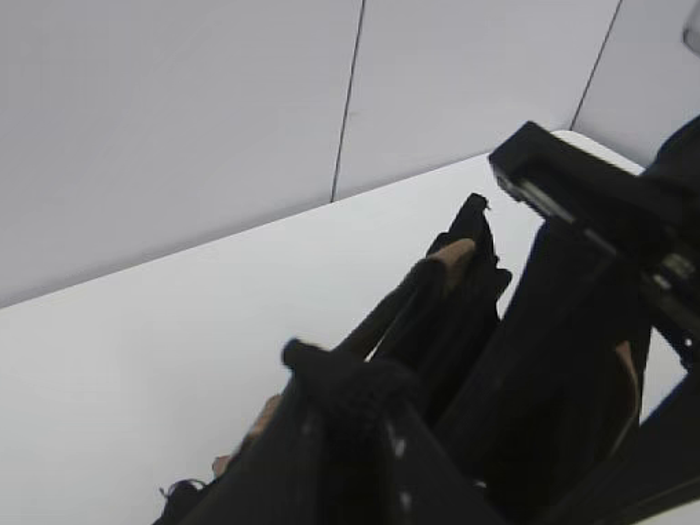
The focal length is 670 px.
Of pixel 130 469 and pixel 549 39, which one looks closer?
pixel 130 469

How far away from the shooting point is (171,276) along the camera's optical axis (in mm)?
526

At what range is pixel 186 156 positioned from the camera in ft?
1.673

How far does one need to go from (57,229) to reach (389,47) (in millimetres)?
303

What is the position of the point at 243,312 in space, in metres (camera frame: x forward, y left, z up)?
(0.504, 0.080, -0.037)

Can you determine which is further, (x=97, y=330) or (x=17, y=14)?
(x=97, y=330)

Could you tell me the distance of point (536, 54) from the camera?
0.706m

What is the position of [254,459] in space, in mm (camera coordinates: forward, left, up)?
(89, 13, -26)

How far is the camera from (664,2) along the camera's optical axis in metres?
0.721

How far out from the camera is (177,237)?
0.549 meters

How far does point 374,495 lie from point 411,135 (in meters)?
0.595

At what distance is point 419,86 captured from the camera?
622 mm

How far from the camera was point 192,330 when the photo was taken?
1.595 ft

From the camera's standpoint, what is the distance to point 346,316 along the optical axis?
51.1 cm

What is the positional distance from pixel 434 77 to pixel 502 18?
8.7 cm

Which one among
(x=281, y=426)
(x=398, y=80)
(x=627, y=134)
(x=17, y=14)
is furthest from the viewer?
(x=627, y=134)

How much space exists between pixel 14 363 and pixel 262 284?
0.180 metres

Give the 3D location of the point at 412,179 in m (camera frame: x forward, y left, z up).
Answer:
(0.662, -0.061, 0.081)

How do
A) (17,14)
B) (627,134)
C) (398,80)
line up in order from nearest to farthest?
(17,14), (398,80), (627,134)

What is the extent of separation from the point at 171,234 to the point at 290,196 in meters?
0.114

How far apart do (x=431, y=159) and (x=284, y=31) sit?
0.253 metres

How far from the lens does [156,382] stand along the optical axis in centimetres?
44.9
